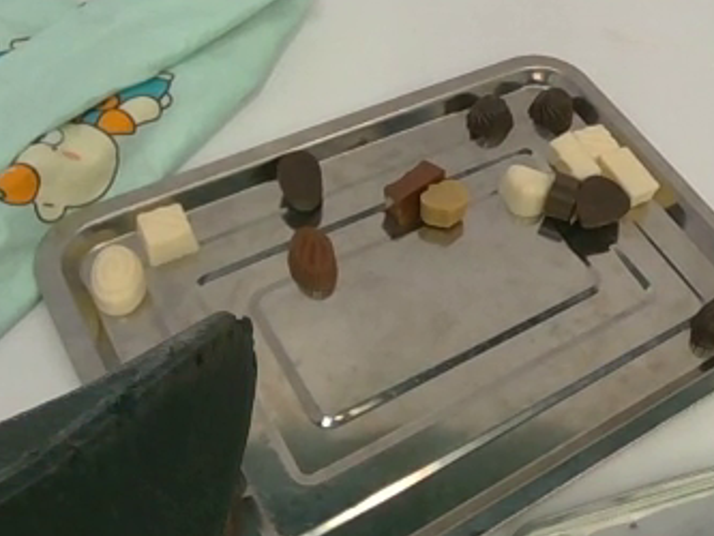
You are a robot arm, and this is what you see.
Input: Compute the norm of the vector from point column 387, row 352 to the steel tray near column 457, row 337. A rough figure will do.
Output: Approx. 38 millimetres.
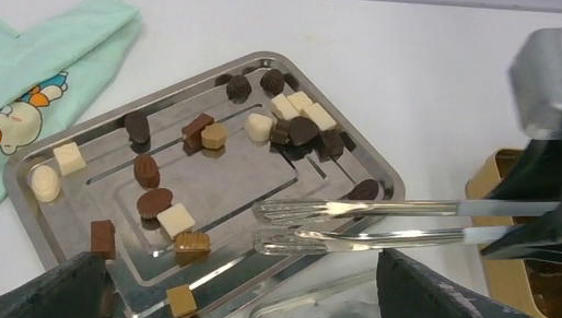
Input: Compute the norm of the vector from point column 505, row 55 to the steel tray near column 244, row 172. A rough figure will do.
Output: Approx. 406 millimetres.
